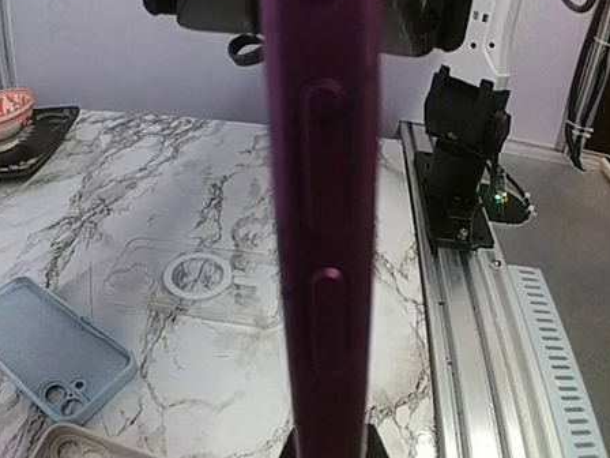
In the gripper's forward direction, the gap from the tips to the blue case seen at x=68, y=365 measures 14 cm.
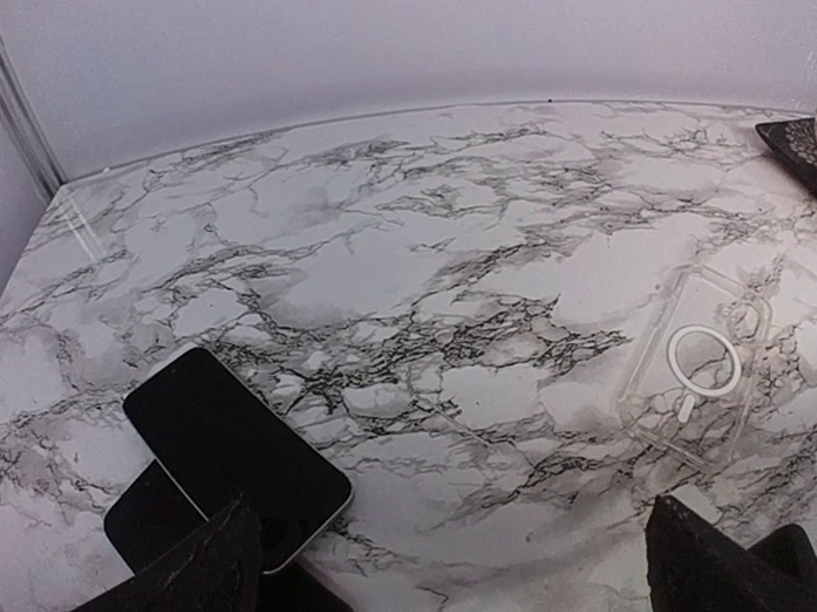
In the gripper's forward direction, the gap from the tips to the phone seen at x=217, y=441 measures 11 cm.
